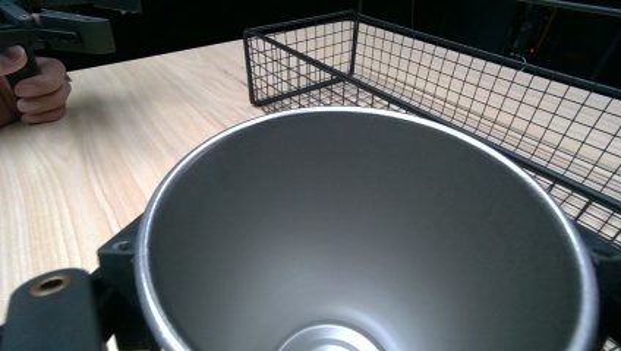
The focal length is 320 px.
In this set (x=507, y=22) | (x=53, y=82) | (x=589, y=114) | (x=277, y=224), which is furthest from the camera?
(x=507, y=22)

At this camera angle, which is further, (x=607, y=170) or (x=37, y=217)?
(x=607, y=170)

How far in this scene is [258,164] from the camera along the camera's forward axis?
8.9 centimetres

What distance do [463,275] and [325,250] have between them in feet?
0.141

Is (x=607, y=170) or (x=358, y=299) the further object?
(x=607, y=170)

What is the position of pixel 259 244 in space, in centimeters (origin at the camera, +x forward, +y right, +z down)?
(9.7, -1.5, 2.1)

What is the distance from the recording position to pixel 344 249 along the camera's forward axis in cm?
10.8

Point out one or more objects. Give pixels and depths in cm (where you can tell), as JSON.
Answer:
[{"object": "wire basket", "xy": [470, 81]}, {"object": "cup", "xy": [366, 236], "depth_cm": 10.4}]

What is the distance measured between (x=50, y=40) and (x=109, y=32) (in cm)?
3.7

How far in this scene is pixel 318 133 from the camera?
91mm

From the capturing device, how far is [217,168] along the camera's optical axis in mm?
80

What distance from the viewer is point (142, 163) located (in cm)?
26.1

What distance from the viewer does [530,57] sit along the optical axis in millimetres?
1679

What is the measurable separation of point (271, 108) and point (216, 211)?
10.58 inches

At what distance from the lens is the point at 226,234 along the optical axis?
87 millimetres

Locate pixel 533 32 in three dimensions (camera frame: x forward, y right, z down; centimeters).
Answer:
(160.1, 113.5, -72.3)

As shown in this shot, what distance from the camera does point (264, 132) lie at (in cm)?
8.6
